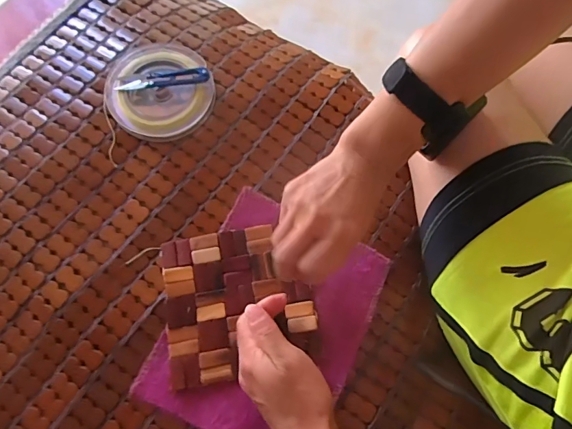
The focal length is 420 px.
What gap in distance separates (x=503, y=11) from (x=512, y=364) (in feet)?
0.882

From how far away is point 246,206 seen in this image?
439 mm

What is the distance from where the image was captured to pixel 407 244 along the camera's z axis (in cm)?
45.7

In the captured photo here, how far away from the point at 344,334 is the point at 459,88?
0.242 meters

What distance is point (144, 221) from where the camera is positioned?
1.426 ft

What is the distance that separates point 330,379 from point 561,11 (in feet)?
1.124

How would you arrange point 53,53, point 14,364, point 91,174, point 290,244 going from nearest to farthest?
point 290,244
point 14,364
point 91,174
point 53,53

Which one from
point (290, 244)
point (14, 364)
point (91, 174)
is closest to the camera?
point (290, 244)

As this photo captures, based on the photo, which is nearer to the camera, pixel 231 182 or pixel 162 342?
pixel 162 342

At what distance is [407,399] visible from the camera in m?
0.399

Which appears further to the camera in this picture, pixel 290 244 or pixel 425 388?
pixel 425 388

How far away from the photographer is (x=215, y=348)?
0.394m

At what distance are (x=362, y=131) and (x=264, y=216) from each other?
144mm

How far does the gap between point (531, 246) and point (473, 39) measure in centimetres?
17.8

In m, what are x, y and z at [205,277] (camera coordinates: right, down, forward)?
(-0.079, 0.062, 0.414)

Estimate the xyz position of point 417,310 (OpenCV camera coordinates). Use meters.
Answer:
(0.138, 0.100, 0.439)

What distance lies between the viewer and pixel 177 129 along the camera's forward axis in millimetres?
462

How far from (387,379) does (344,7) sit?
2.788 feet

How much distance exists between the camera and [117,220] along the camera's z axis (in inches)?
17.19

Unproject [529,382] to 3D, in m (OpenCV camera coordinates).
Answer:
(0.193, 0.133, 0.331)

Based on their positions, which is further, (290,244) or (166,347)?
(166,347)

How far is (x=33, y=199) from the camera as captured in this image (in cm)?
43.7

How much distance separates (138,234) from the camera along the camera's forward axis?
1.412 ft
